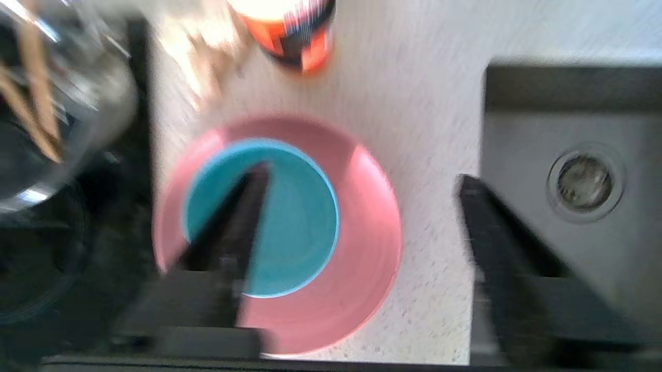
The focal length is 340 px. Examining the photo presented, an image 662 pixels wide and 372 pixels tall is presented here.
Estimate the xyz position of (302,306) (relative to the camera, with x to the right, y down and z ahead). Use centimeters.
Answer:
(-2.6, 10.3, 29.6)

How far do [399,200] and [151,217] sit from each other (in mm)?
214

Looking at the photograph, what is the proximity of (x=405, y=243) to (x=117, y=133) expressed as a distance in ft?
0.855

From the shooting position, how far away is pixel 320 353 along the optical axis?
0.965 feet

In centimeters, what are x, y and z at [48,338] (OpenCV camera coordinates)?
(-25.1, 13.1, 29.5)

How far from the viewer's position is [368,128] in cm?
28.2

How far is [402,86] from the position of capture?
0.917 feet

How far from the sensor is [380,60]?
0.910 ft

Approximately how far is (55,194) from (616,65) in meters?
0.502

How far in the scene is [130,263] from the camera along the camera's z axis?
294 mm

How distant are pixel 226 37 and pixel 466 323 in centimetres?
31.5

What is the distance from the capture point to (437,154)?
0.934 ft

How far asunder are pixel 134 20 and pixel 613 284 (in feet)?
2.345

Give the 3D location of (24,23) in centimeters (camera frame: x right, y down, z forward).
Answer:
(-21.1, -11.5, 22.9)

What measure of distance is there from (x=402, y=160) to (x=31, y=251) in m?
0.331

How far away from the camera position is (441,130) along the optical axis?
0.283 meters

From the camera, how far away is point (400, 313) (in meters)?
0.295

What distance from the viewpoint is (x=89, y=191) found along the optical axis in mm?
286
